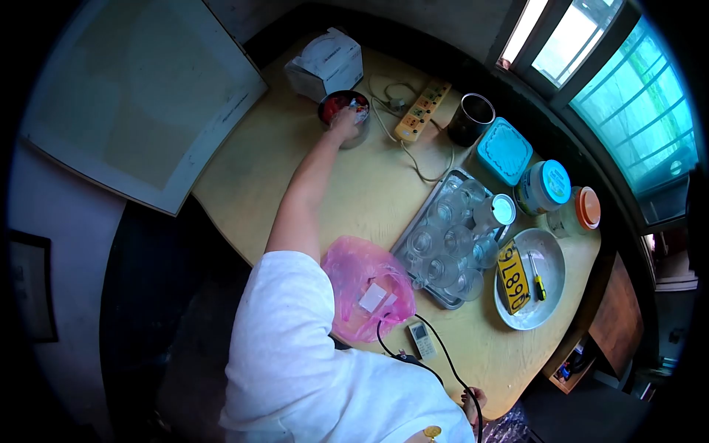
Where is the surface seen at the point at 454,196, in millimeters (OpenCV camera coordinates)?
(251, -60, 547)

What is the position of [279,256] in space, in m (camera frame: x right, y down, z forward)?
(-0.079, 0.039, 0.225)

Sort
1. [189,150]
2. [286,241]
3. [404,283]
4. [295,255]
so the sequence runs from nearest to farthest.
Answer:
[295,255] < [286,241] < [404,283] < [189,150]

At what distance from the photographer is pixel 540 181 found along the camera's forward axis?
0.433 m

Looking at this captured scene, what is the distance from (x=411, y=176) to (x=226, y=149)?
610 mm

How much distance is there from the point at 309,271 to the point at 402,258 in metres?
0.426

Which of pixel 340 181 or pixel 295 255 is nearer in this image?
pixel 295 255

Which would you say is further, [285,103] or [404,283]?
[285,103]

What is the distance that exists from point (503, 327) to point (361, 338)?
44.1 centimetres

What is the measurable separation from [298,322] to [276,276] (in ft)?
0.172

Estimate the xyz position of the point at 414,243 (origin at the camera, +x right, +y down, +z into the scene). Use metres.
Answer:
(0.154, 0.065, 0.596)

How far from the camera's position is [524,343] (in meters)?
0.501

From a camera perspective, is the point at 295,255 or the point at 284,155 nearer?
the point at 295,255

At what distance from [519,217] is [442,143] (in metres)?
0.336

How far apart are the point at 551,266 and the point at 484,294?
0.280 meters

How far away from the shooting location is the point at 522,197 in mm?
531

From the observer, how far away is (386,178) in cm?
62.5

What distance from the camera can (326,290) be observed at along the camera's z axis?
0.740 ft

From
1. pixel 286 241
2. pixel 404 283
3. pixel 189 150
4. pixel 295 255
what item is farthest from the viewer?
pixel 189 150

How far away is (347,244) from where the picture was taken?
55.5cm

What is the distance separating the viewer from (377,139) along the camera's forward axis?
0.634 m

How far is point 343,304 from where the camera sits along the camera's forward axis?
0.446 m

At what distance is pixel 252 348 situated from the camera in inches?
5.30
